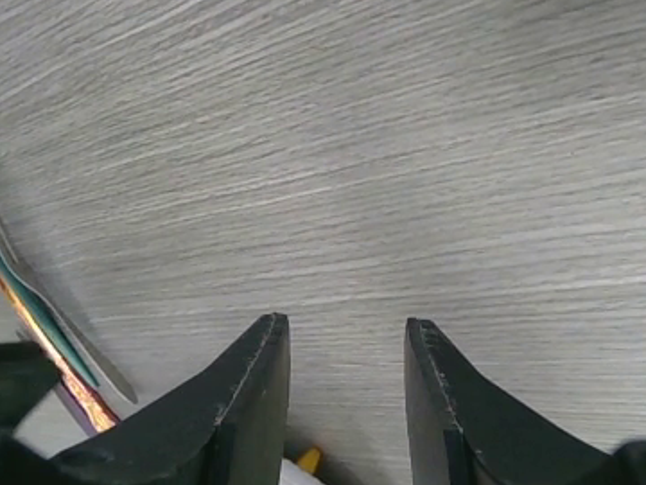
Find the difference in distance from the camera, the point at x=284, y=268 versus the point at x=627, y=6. approx. 0.115 meters
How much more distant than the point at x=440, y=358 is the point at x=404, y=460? approx. 0.190 meters
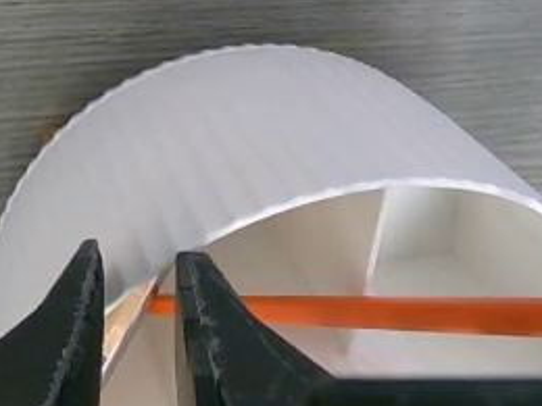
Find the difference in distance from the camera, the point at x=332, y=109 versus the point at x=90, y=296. approx. 0.062 meters
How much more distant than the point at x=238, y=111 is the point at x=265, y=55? approx. 0.028 meters
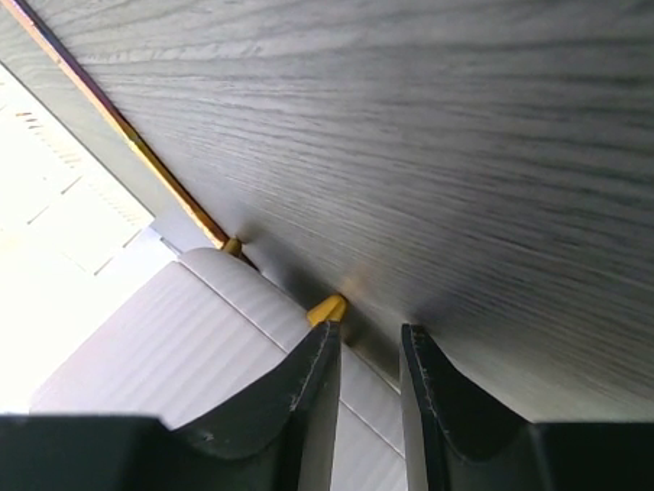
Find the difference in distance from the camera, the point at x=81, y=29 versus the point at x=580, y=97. approx. 0.114 meters
